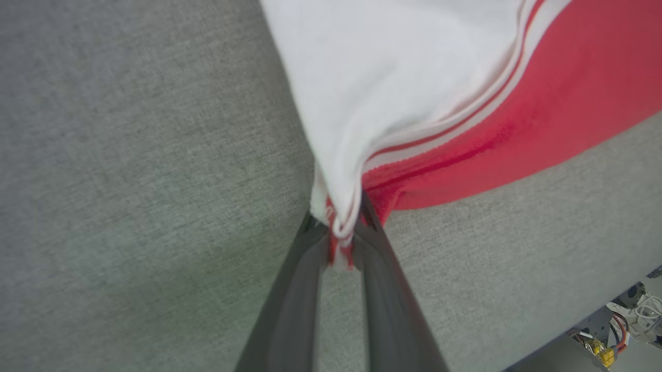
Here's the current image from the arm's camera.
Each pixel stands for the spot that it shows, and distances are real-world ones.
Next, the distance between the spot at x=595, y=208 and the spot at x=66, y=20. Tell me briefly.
roughly 244 millimetres

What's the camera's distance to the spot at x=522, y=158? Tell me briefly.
112 millimetres or so.

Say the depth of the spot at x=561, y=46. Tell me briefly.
103 millimetres.

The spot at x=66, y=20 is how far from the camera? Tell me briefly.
Depth: 75 millimetres.

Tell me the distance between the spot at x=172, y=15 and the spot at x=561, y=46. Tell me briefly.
About 153 millimetres.

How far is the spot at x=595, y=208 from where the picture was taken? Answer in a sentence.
The depth is 129 millimetres.

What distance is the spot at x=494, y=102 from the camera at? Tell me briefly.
Estimated at 102 millimetres.

